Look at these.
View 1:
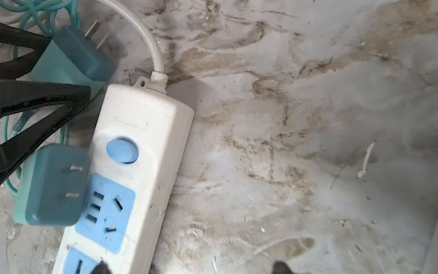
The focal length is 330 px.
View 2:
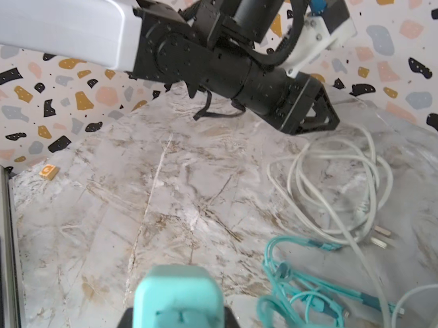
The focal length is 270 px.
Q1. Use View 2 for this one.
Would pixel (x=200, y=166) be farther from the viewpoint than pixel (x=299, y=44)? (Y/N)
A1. Y.

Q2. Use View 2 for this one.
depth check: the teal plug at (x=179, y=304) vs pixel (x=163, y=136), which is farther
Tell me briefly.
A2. Farther: pixel (x=163, y=136)

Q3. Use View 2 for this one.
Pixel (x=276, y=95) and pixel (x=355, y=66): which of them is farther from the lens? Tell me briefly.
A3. Pixel (x=355, y=66) sits farther back.

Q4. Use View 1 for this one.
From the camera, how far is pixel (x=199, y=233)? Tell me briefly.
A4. It's 20.5 centimetres away.

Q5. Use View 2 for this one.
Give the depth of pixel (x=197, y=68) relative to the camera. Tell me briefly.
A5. It's roughly 26.8 centimetres from the lens.

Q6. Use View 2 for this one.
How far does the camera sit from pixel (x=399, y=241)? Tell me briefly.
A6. I'd estimate 39.3 centimetres.

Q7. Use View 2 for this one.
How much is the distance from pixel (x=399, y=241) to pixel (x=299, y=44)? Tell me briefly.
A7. I'd say 27.2 centimetres.

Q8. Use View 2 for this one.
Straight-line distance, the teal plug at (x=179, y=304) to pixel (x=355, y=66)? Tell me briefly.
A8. approx 62.7 centimetres

